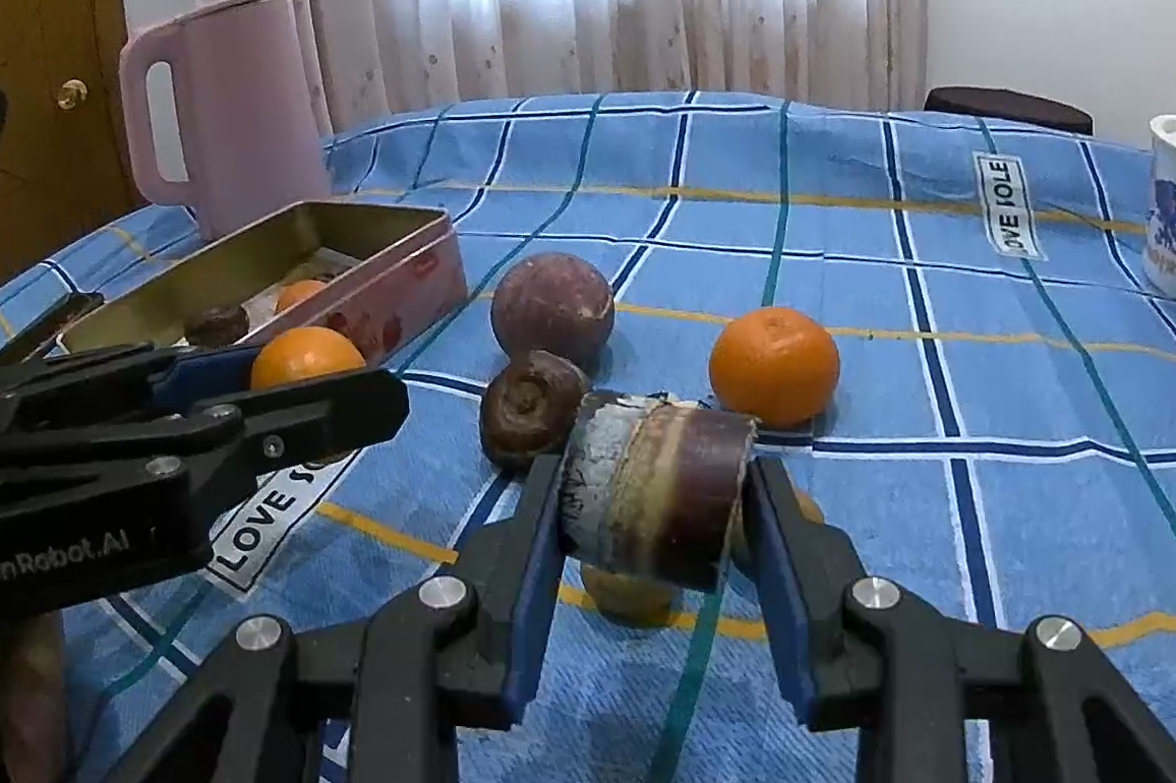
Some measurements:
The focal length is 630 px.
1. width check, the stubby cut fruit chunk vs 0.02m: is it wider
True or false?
true
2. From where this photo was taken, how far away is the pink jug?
0.424m
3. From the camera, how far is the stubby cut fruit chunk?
0.098m
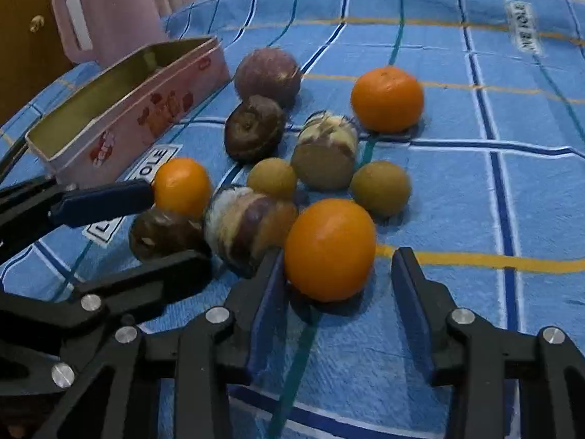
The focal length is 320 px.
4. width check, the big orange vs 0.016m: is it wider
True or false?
true
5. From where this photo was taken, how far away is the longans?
0.140m
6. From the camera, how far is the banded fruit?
0.116m
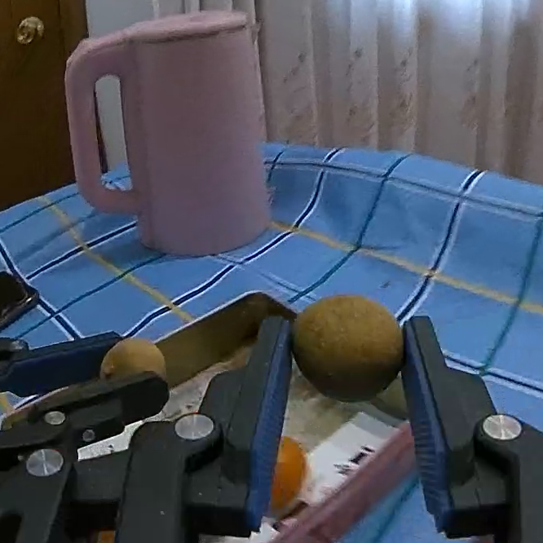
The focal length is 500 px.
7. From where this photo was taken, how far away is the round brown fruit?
0.107m
